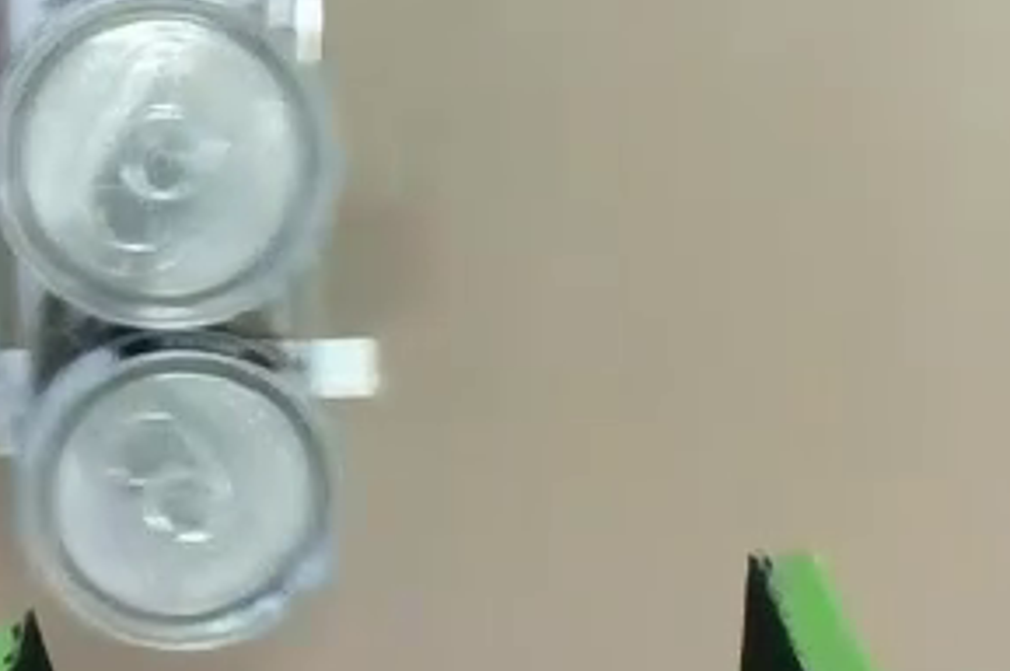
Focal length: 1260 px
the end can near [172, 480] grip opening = 2.1 inches
